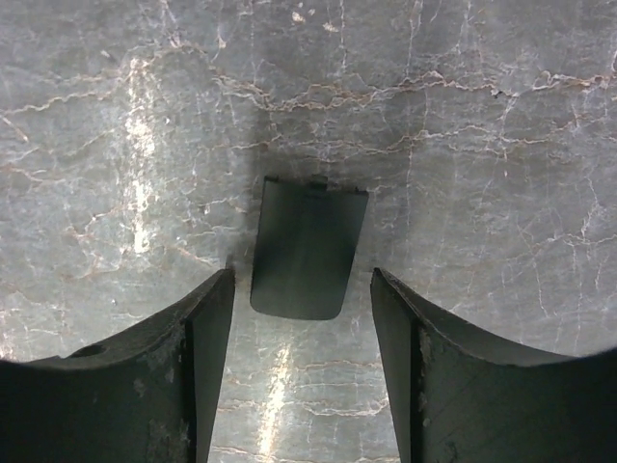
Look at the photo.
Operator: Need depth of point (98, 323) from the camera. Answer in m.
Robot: 0.159 metres
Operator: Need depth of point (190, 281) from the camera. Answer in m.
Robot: 0.153 metres
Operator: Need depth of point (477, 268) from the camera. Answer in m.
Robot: 0.157 metres
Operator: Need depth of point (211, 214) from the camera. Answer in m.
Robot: 0.142 metres
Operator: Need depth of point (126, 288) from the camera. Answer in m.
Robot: 0.153 metres
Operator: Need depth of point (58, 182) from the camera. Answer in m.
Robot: 0.134 metres
